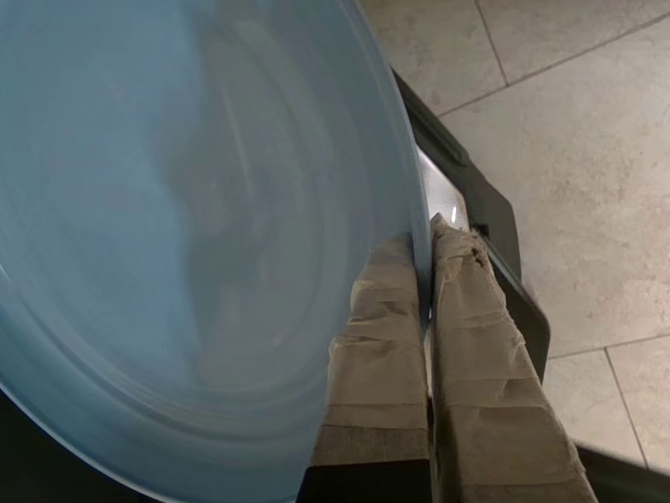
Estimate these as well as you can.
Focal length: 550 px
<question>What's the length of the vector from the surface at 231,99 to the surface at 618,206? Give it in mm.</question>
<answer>535</answer>
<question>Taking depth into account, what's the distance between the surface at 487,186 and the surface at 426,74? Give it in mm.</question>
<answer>217</answer>
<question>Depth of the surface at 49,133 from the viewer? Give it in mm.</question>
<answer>197</answer>
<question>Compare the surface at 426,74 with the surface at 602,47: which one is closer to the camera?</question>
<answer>surface at 602,47</answer>
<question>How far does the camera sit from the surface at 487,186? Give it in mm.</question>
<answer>469</answer>
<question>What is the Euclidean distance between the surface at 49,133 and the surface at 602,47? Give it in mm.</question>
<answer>525</answer>
